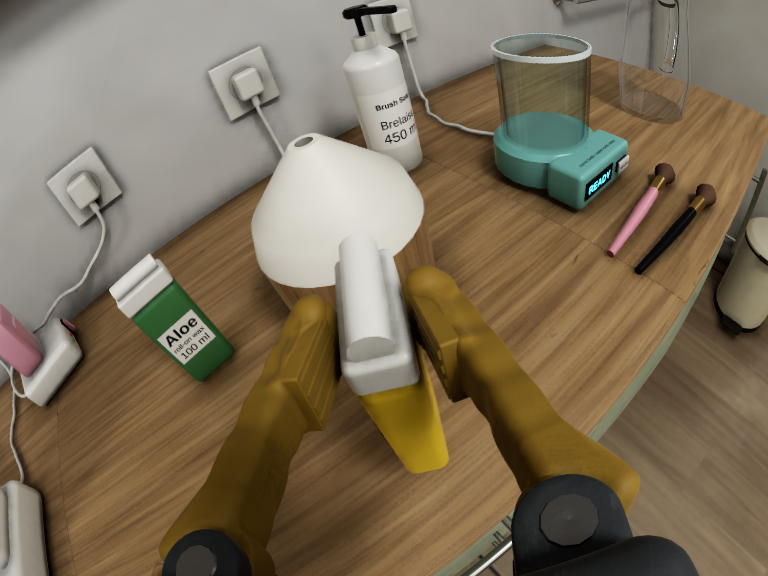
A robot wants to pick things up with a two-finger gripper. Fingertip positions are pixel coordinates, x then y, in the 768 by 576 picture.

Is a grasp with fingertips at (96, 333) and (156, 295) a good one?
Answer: No

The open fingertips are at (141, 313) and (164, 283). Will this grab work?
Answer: No

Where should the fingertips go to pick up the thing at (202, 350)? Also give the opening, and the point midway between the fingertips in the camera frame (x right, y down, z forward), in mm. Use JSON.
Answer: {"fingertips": [[121, 320], [188, 276]], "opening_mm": 72, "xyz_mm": [-185, 9, 276]}

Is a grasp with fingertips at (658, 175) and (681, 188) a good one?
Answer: No

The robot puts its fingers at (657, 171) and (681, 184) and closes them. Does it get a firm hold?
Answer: No

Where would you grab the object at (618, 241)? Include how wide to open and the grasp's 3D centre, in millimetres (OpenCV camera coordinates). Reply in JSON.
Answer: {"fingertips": [[627, 205], [655, 220]], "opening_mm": 36, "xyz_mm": [267, -78, 340]}

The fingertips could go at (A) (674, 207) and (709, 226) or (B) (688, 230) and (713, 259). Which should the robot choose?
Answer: A

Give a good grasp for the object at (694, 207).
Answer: [[664, 223], [690, 242]]

